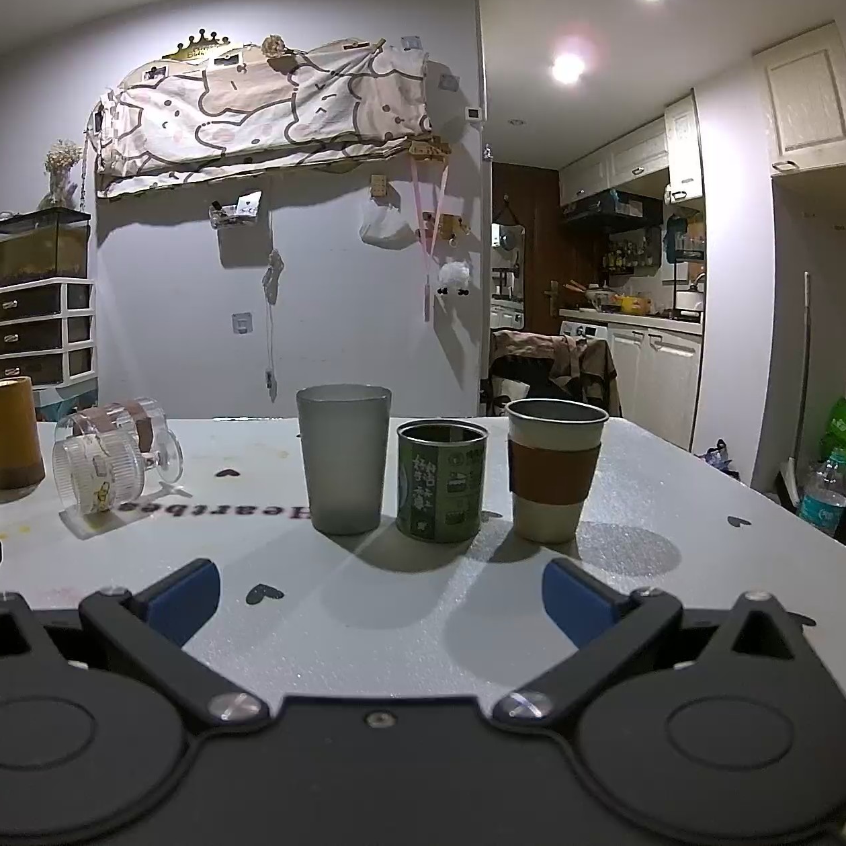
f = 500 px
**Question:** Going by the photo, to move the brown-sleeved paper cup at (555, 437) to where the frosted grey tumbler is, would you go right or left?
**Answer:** left

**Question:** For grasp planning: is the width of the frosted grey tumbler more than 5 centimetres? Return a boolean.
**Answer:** true

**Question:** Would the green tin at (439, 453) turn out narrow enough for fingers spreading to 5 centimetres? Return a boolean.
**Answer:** false

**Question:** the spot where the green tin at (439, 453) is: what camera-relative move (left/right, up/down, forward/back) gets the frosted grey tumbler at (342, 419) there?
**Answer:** right 7.2 centimetres, down 2.5 centimetres and back 0.5 centimetres

